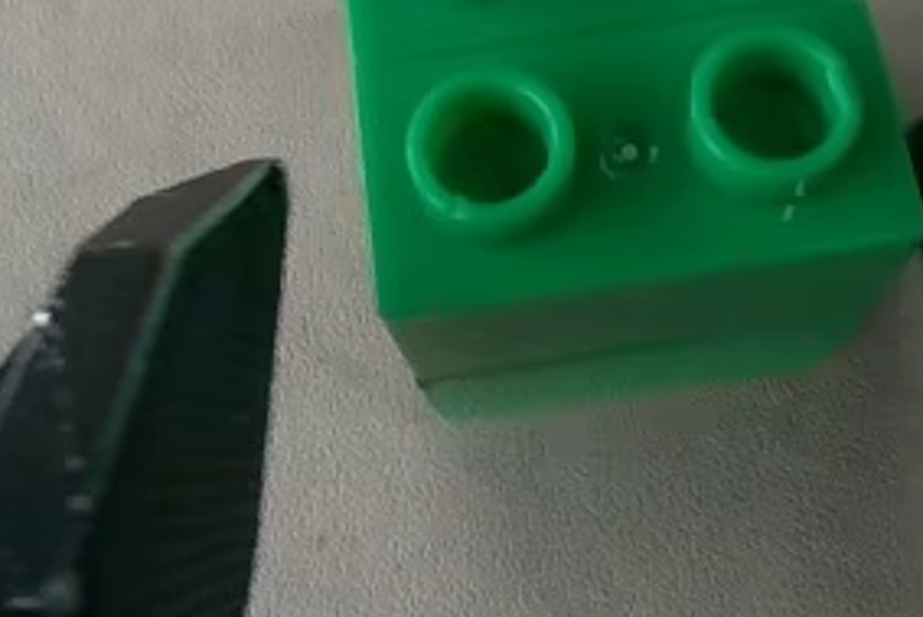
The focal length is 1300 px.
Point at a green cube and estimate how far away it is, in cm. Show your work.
Position in the image: (614, 96)
Endpoints: (361, 143), (886, 62)
Size in the image = √((886 − 361)² + (143 − 62)²) = 531 px
True size ≈ 3.4 cm
Depth = focal length × true size ÷ size in the image = 1300 × 3.4 ÷ 531 = 8.3 cm
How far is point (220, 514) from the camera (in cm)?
8.4
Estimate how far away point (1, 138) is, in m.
0.119
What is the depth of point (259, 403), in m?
0.098
